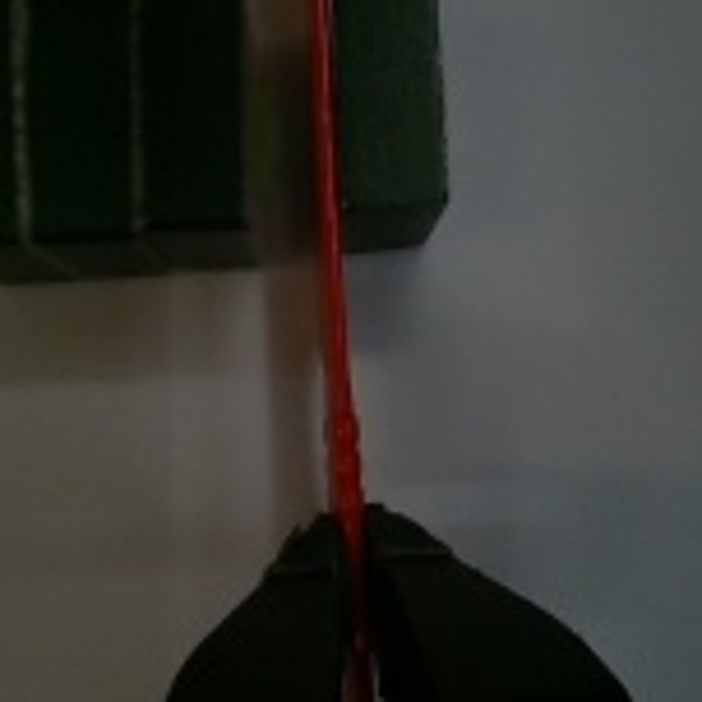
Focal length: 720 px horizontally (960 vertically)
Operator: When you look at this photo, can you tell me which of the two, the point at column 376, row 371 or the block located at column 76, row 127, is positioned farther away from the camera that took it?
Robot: It's the point at column 376, row 371.
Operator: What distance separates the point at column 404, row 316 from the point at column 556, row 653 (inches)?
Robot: 2.9 in
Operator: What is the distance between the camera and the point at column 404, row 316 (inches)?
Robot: Roughly 5.8 in from the viewpoint.
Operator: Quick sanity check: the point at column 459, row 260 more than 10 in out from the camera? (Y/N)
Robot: N
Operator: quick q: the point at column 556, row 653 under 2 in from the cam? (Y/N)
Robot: N
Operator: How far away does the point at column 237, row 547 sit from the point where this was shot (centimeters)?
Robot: Its depth is about 14.3 cm.
